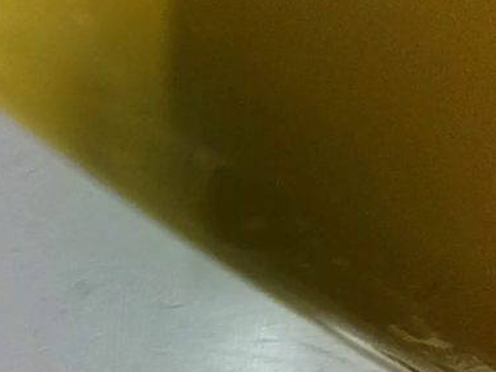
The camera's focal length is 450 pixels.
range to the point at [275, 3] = 26cm
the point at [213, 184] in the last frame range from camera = 26cm
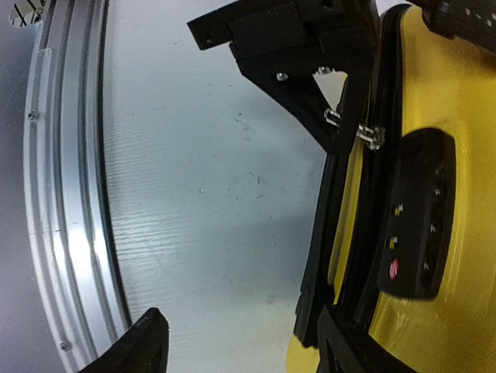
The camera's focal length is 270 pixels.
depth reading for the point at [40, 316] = 20cm
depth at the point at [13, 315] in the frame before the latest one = 28cm
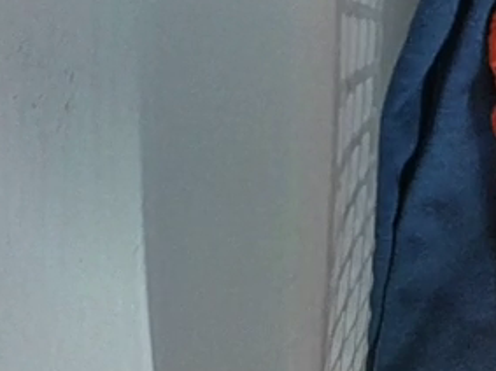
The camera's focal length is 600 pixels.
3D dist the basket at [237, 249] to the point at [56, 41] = 12cm
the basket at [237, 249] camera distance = 6cm
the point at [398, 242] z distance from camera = 13cm
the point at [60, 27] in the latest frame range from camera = 16cm
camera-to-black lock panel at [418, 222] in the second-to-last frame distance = 10cm
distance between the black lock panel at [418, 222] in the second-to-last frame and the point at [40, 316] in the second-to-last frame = 33cm
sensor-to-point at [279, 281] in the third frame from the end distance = 26cm
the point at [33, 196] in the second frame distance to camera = 21cm
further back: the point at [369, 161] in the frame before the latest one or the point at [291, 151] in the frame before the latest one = The point at [291, 151] in the frame before the latest one
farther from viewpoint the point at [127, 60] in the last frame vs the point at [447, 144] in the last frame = The point at [127, 60] in the last frame
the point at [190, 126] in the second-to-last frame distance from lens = 25cm
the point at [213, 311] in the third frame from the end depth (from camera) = 26cm
